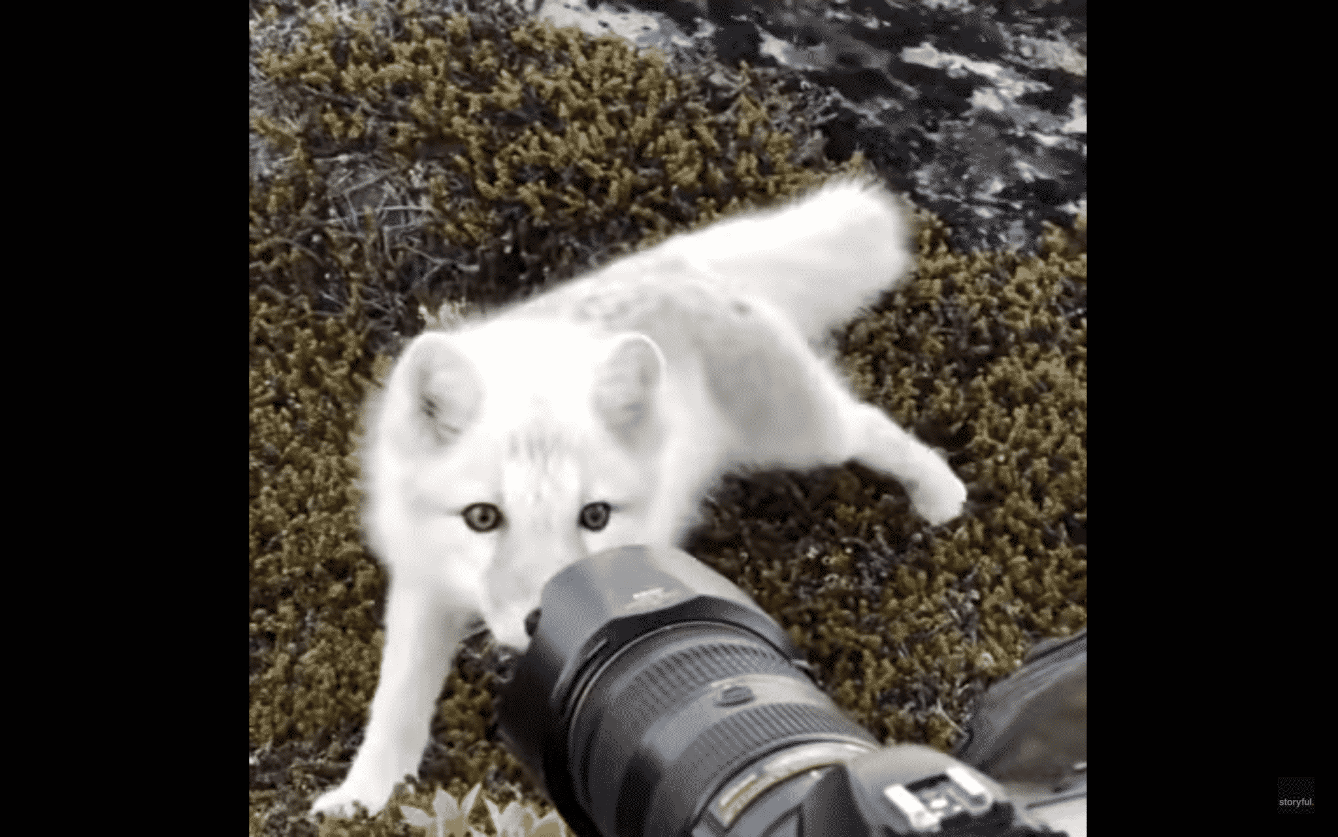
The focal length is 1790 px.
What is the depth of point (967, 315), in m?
1.312
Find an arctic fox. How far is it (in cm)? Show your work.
Location: (613, 431)
Edges: (319, 800), (902, 222)
Span in pixels = √((902 − 319)² + (800 − 222)²) = 821 px
Physical span ≈ 58.0 cm
Depth = focal length × physical span ÷ span in pixels = 1790 × 58.0 ÷ 821 = 126.5 cm
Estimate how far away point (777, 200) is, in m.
1.297
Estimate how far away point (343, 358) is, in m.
1.254
